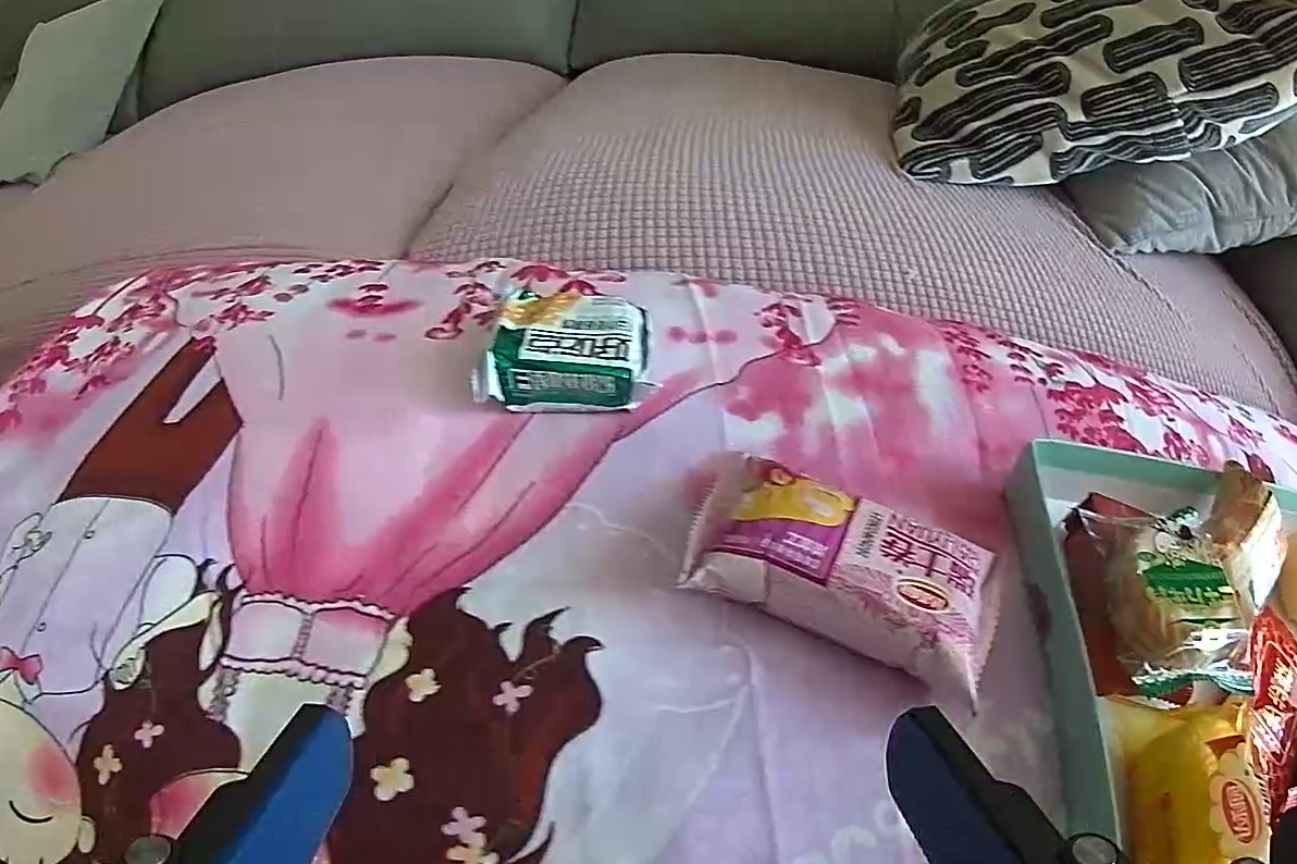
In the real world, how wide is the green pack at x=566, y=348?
Just about 63 millimetres.
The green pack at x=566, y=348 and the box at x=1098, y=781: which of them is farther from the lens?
It's the green pack.
